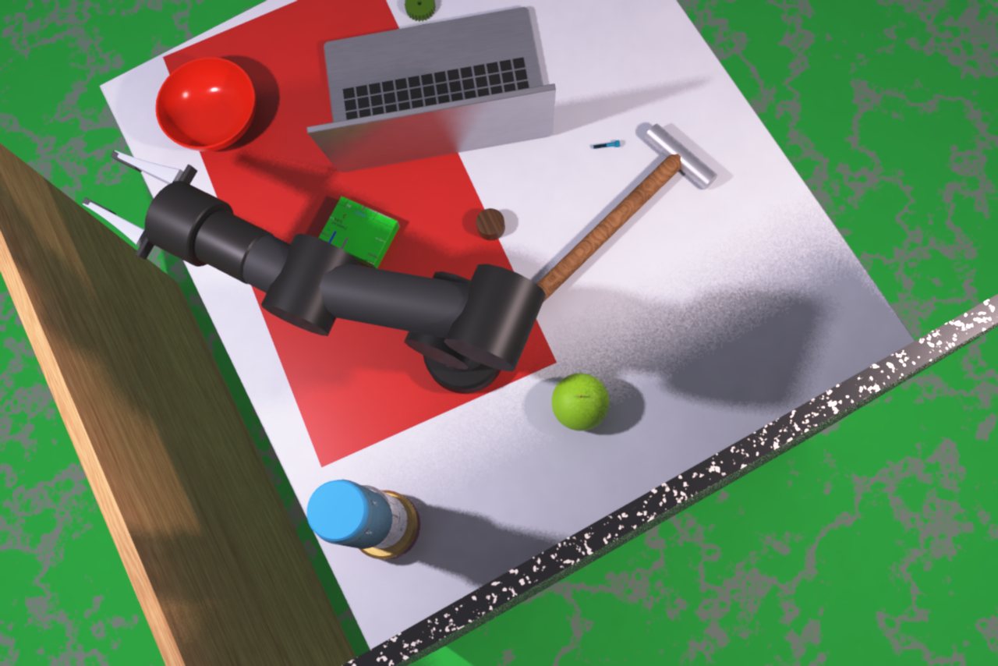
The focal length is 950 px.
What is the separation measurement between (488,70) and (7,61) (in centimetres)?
148.6

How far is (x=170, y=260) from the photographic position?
2099mm

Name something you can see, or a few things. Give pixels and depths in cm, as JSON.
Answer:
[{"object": "gear", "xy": [419, 8], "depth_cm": 138.9}, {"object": "hammer", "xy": [631, 203], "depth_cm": 127.7}]

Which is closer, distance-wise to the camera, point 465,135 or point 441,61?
point 465,135

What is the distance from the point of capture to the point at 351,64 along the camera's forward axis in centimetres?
137.4

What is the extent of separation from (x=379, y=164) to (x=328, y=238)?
0.426 ft

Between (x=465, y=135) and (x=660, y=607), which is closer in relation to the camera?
(x=465, y=135)

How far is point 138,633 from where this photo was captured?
189.7 centimetres

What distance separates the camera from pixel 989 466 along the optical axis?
187.3cm

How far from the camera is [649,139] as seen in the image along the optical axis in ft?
4.287

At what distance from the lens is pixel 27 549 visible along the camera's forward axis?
1.954 m

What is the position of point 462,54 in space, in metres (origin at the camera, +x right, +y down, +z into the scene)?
(-0.052, -0.401, 1.367)

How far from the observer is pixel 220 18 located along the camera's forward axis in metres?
2.249

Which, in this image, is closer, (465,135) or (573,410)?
(573,410)

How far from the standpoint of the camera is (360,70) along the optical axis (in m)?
1.371

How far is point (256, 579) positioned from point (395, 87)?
2.602 ft

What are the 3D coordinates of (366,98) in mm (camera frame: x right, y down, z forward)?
(-189, -334, 1357)

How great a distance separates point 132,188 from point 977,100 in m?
1.880
